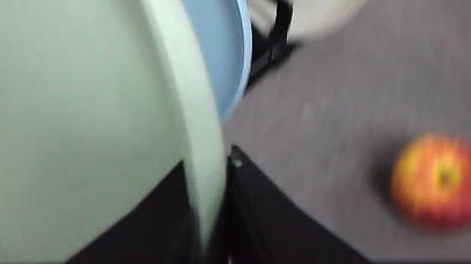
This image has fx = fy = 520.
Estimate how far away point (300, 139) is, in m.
0.482
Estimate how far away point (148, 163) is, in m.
0.153
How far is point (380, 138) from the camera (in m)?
0.478
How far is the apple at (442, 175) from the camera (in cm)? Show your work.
Actual size ≈ 6.9 cm
Edges: (442, 134), (442, 228)
Apparent size = 228 − 134 = 94 px
Depth = focal length × actual size ÷ apparent size = 520 × 6.9 ÷ 94 = 38.2 cm
